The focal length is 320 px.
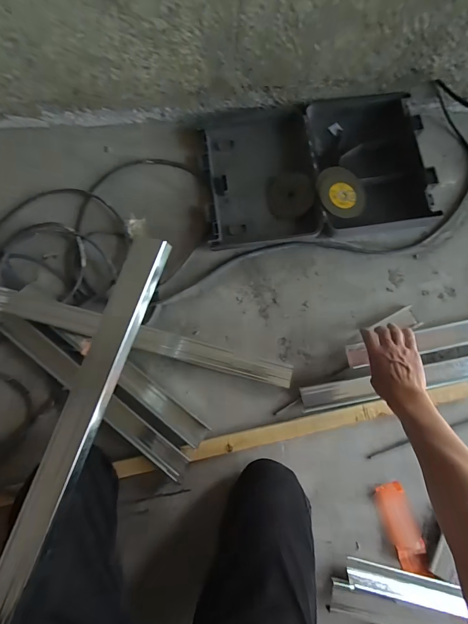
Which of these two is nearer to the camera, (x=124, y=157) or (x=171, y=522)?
(x=171, y=522)

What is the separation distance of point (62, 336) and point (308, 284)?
52.8 cm

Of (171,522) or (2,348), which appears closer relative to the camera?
(171,522)

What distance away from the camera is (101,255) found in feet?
2.294

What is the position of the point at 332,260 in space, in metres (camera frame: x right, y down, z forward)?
(0.222, -0.116, 0.726)

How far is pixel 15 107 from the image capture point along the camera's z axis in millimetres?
691

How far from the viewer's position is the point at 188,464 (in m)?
0.636

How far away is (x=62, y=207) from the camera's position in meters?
0.731

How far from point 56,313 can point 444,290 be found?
32.77 inches

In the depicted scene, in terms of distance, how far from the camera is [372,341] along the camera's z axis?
588 mm

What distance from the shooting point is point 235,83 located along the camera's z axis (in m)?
0.696

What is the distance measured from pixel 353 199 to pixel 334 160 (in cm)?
14.3

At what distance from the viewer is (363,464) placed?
2.106ft

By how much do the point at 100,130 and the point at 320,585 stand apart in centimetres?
107.0

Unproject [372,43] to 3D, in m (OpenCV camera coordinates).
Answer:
(0.263, -0.513, 0.614)

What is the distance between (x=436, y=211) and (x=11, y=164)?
0.997 meters

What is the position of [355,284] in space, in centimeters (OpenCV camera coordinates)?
(27.0, -6.1, 71.3)

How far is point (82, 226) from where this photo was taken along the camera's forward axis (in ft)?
2.372

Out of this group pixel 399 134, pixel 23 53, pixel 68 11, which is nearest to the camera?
pixel 68 11

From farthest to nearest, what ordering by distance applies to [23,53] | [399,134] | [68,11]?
[399,134], [23,53], [68,11]

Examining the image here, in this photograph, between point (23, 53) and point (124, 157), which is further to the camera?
point (124, 157)

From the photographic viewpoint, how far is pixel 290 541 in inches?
19.08

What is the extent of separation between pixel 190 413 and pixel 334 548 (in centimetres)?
37.5
